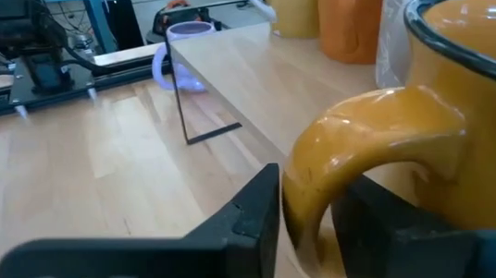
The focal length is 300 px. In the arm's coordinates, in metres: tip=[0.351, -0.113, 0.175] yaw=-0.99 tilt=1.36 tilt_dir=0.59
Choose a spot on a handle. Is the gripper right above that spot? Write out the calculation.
Handle: at (365, 144)
Going straight down, the gripper lands at: (301, 183)
Offset right in the picture ≈ 0.015 m
Offset up in the picture ≈ -0.017 m (measured in the arm's xy plane; from this camera angle, the point appears above the landing spot)
Picture right, in the arm's axes = (cos(yaw), sin(yaw)) = (cos(-0.99), sin(-0.99)) = (0.549, -0.836)
Picture up, in the arm's axes = (-sin(yaw), cos(yaw)) = (0.836, 0.549)
Move = offset right * picture right + offset up * picture up = 0.015 * (0.549, -0.836) + (-0.017) * (0.836, 0.549) = (-0.006, -0.022) m
New position = tip + move = (0.351, -0.113) + (-0.006, -0.022) = (0.345, -0.135) m
Distance to move = sqrt((-0.006)^2 + (-0.022)^2) = 0.023 m
Lined up (within 0.02 m)? 0.023 >= 0.02, so no
